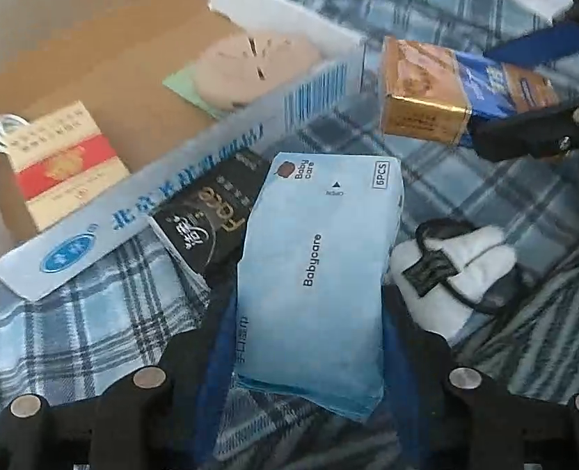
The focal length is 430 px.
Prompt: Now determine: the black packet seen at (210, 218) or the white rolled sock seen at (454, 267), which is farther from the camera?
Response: The black packet.

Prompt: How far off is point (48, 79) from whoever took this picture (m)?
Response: 0.286 m.

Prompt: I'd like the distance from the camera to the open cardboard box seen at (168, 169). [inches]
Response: 7.8 in.

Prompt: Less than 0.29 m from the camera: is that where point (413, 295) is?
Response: Yes.

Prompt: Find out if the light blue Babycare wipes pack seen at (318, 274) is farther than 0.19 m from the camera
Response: No.

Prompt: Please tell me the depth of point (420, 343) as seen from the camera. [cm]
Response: 9.0 cm.

